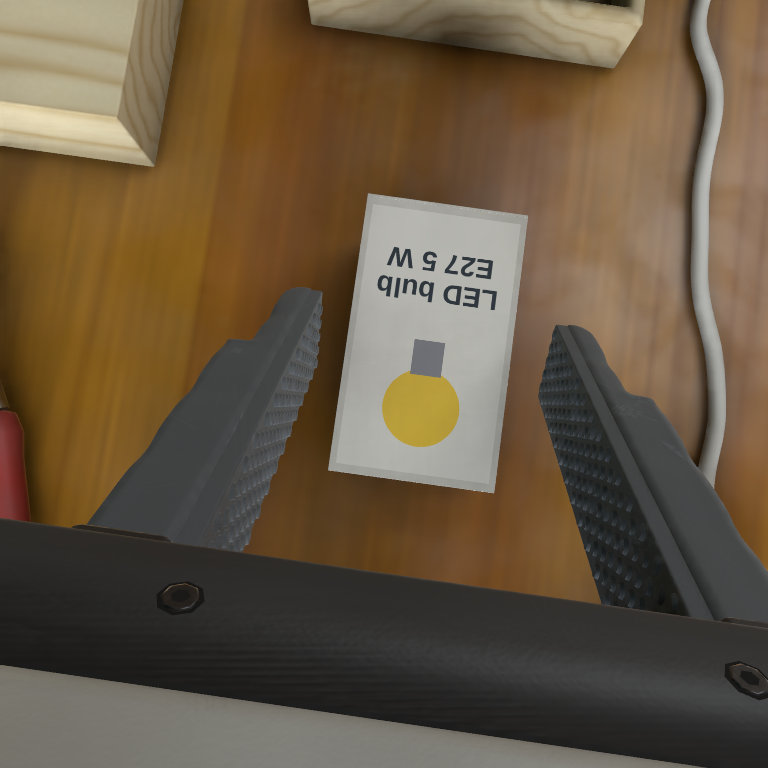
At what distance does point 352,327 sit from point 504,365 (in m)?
0.047

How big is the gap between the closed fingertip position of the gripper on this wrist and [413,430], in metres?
0.026

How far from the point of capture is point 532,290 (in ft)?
0.869

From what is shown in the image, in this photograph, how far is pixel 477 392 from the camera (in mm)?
211

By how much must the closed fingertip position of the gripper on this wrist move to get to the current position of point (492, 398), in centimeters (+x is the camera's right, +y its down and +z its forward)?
(1.8, 1.6, 0.3)

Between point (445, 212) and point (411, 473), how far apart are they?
0.081 m

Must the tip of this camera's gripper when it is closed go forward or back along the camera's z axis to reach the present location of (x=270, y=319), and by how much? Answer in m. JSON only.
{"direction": "back", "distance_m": 0.030}

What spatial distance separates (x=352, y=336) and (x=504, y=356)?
0.046m

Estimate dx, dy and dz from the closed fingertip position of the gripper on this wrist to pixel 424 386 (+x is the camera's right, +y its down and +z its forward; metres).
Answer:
(-0.002, 0.012, 0.003)

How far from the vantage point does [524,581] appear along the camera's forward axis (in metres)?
0.255

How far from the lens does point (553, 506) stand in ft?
0.845

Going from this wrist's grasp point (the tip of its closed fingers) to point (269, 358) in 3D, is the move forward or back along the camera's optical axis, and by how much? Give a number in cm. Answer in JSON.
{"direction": "back", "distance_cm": 5.5}

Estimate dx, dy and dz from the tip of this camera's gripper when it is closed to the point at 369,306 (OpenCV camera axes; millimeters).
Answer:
(-19, -12, 5)

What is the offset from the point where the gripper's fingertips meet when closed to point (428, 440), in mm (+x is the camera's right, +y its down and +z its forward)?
(-1, 29, 2)

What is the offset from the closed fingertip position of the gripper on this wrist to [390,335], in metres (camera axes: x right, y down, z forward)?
(-0.012, -0.003, 0.004)

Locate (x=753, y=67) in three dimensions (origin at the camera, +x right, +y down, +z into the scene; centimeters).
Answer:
(14.5, -12.4, 27.4)

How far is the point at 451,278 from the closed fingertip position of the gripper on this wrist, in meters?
0.022

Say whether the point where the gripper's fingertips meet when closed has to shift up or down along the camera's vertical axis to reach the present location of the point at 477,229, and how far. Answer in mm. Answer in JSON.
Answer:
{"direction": "up", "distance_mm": 36}

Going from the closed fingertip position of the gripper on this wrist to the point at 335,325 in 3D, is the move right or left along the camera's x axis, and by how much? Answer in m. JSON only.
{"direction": "left", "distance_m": 0.033}

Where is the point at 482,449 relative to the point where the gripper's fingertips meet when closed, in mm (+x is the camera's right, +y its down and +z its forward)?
(15, 31, 2)
